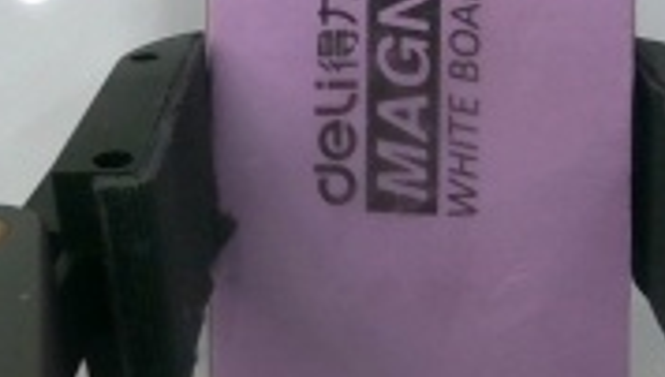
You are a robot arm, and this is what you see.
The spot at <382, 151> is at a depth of 103 millimetres.
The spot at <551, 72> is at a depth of 97 millimetres.
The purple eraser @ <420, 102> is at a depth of 101 millimetres.
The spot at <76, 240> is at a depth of 81 millimetres.
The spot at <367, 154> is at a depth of 103 millimetres.
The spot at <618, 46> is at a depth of 96 millimetres.
